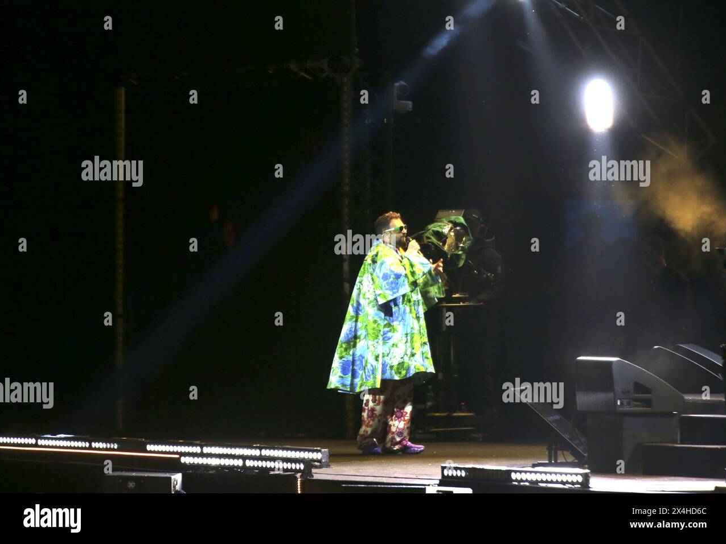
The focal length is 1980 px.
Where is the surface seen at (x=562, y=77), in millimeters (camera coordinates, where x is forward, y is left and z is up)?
(22779, -2299, 2236)

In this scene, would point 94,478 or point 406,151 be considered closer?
point 94,478

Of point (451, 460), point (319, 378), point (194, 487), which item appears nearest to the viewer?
point (194, 487)

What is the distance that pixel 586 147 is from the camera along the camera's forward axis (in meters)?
23.2

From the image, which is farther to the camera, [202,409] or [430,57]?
[430,57]

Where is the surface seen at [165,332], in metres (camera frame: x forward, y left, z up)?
(17.89, 1.78, -0.55)

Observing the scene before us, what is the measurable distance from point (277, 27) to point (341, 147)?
1157 millimetres

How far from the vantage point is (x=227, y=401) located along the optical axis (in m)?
17.8

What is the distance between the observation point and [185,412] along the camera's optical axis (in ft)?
58.3

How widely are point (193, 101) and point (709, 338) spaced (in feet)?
22.4

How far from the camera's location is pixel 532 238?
22701 mm

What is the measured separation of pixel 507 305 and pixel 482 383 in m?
3.41

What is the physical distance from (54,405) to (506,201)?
6.77 metres

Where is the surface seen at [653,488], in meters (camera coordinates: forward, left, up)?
(10.08, -1.48, -1.10)

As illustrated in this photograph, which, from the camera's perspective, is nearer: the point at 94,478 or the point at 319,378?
the point at 94,478

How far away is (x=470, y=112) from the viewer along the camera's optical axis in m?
22.0

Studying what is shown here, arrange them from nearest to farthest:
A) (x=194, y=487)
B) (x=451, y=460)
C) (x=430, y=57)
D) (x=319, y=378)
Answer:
1. (x=194, y=487)
2. (x=451, y=460)
3. (x=319, y=378)
4. (x=430, y=57)

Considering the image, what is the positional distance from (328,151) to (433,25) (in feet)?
12.4

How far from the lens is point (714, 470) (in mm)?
11396

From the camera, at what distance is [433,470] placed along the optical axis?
12211 mm

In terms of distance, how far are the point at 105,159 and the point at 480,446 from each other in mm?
4441

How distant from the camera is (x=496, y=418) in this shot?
1711cm

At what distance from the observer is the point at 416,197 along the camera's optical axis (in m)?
20.9
